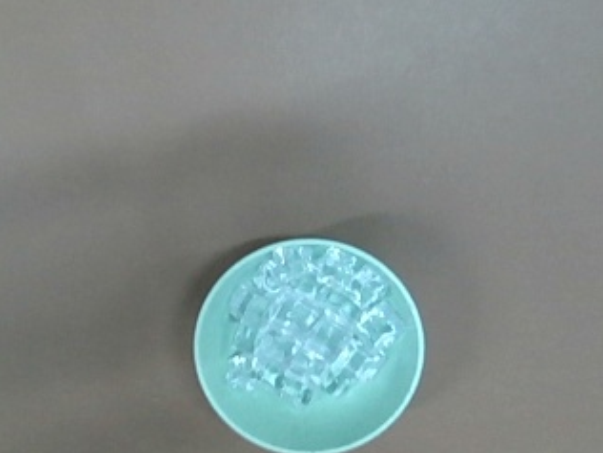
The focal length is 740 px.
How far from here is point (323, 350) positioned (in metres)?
0.46

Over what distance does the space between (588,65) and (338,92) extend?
15.0 cm

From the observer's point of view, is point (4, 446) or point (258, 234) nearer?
point (258, 234)

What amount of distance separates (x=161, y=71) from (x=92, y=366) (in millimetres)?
199

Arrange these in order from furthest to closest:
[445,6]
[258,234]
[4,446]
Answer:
1. [4,446]
2. [258,234]
3. [445,6]

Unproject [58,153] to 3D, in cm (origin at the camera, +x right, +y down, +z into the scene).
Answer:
(-15.3, -4.6, 46.0)

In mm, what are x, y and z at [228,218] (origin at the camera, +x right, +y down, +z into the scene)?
(-47, -5, 468)

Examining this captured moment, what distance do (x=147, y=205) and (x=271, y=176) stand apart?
8.1cm

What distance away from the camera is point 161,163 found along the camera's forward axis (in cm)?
46.1

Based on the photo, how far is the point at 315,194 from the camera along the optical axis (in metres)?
0.46

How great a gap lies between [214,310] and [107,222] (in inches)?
3.73

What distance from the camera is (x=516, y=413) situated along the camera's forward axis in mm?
492

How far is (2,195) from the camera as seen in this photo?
466mm

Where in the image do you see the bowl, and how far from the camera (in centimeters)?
(308, 345), 45.5 centimeters

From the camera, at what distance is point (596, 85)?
45.0cm

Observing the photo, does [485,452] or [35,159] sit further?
[485,452]

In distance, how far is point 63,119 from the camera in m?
0.46

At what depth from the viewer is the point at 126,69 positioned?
0.45 meters
